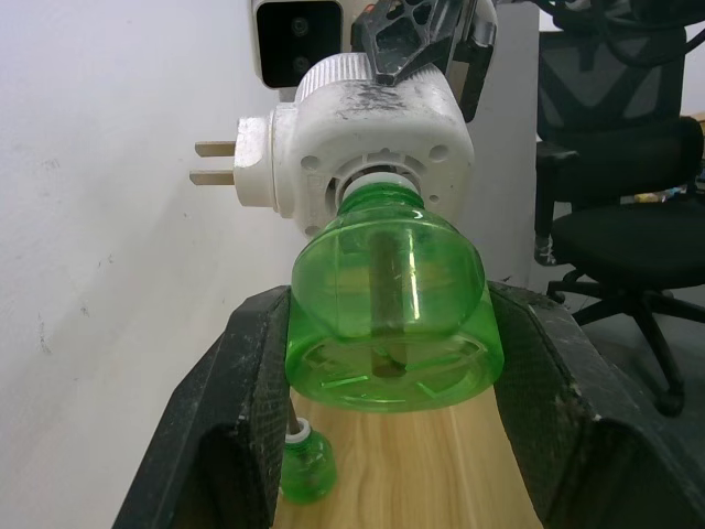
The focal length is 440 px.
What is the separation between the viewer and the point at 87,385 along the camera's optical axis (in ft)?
0.912

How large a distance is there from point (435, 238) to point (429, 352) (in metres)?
0.022

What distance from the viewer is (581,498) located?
0.207ft

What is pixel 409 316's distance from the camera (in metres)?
0.075

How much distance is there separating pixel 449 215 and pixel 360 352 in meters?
0.065

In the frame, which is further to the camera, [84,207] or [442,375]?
[84,207]

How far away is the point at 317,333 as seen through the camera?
7.8 centimetres

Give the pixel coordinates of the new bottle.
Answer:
[302,463]

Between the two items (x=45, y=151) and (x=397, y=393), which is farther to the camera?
(x=45, y=151)

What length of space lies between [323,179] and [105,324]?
0.847ft

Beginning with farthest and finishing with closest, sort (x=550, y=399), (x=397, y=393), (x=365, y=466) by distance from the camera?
(x=365, y=466) > (x=397, y=393) > (x=550, y=399)

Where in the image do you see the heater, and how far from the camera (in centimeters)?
(369,132), 10.4 centimeters

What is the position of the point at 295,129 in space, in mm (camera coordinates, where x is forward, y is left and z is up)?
(111, 15, 34)

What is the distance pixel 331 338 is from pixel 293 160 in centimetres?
5.3

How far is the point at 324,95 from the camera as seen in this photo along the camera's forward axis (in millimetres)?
110

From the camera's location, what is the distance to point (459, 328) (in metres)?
0.075

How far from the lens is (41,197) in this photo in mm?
260

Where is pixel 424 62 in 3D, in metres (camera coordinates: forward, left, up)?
(0.115, -0.019, 0.054)

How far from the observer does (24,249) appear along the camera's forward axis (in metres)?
0.245
